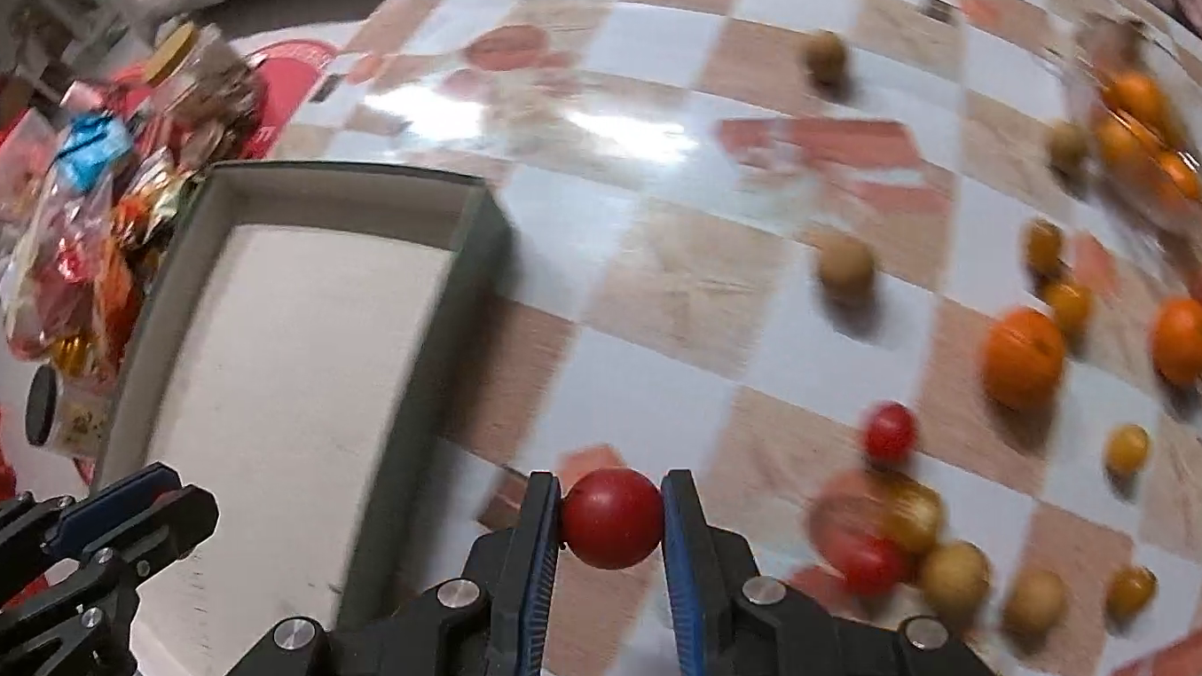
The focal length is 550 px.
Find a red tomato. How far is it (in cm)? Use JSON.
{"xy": [612, 509], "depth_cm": 10.6}
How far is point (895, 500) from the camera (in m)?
0.158
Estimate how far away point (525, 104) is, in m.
0.257
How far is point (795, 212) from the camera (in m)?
0.210
